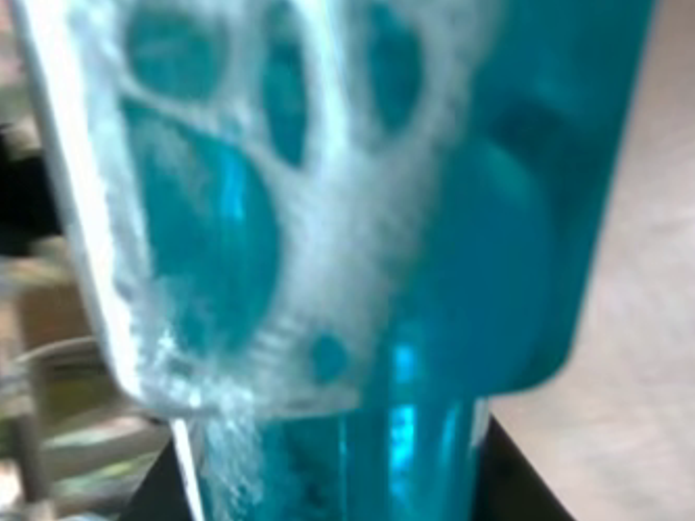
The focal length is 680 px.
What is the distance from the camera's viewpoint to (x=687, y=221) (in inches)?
6.67

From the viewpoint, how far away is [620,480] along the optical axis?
0.201m

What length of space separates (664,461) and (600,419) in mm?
20

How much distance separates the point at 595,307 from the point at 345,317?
0.152m

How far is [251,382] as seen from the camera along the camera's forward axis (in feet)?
0.208

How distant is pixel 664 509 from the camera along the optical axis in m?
0.191

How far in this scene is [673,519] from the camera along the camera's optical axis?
0.189m

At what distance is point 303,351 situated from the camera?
0.204 feet

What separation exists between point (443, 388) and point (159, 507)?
3.1 cm

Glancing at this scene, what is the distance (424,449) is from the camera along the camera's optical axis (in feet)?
0.214

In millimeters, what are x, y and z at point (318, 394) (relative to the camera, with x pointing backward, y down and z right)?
(-63, 12, -3)

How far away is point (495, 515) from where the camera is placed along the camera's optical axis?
6.9cm

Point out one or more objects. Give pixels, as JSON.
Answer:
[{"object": "bottle", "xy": [343, 155]}]

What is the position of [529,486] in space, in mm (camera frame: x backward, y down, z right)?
(-72, 23, 18)
